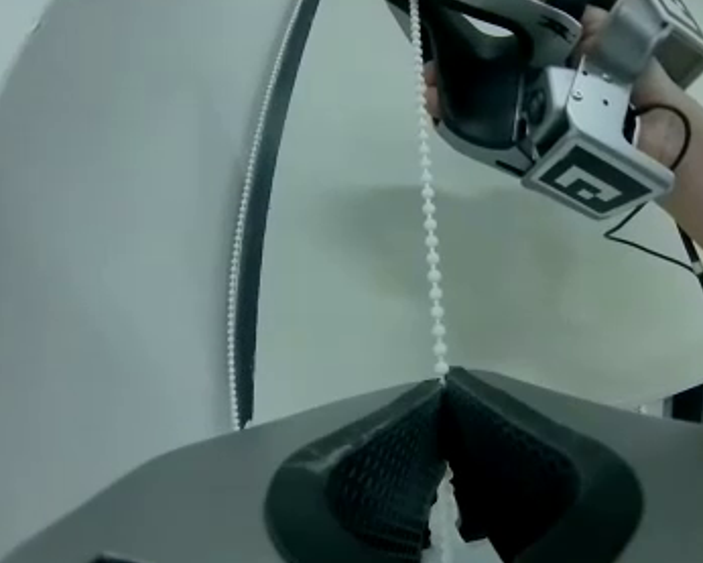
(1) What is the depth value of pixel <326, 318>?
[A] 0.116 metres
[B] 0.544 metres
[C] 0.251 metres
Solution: [C]
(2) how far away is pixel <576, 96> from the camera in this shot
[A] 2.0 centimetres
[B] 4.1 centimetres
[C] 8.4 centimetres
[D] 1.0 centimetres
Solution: [C]
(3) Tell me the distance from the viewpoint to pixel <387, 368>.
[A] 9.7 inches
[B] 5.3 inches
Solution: [A]
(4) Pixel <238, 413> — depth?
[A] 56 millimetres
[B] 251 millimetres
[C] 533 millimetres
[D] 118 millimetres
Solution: [B]
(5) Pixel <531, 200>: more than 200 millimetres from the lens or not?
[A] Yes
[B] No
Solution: [A]
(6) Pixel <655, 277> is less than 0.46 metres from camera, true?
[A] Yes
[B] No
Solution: [A]
